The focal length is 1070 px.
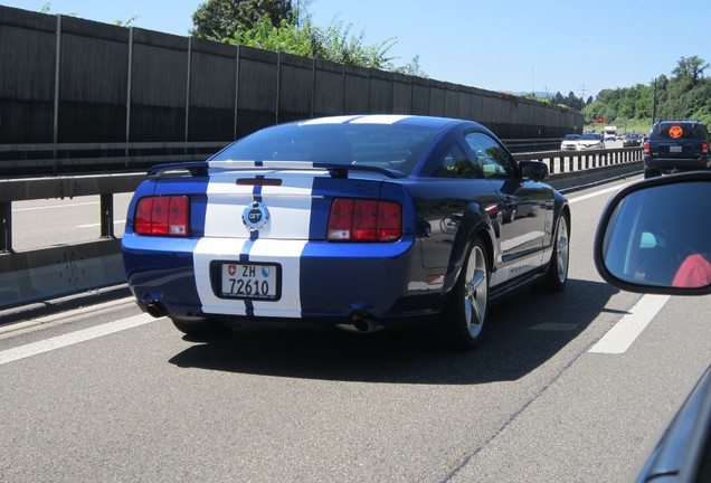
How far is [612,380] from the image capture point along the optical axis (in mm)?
5699

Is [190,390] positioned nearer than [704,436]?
No

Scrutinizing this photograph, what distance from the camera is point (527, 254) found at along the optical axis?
777cm

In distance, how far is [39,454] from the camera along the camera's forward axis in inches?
170

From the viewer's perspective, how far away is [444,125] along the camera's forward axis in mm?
6949

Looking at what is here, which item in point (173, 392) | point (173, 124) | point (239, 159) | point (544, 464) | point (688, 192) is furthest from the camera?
point (173, 124)

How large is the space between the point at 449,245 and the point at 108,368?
2.02 metres

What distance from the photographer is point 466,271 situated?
250 inches

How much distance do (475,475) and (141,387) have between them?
213 cm

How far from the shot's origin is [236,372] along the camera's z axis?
589cm

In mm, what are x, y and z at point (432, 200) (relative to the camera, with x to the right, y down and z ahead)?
(424, -226, 5953)

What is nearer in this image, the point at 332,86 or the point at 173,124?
the point at 173,124

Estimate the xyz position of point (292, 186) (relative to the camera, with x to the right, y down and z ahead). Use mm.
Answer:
(-337, -295, 5727)

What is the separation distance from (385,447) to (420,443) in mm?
167

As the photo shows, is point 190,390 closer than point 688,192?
No

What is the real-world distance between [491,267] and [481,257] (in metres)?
0.21

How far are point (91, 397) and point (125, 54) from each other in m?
24.2

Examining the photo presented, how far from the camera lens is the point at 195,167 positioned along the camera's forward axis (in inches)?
236

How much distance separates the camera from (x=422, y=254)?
18.9 feet

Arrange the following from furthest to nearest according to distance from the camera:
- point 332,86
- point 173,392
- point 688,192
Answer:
point 332,86
point 173,392
point 688,192

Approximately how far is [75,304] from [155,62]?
75.0 feet

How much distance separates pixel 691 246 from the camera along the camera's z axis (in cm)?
223

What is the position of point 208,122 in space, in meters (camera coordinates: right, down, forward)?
(-4.49, -3.64, 32.84)
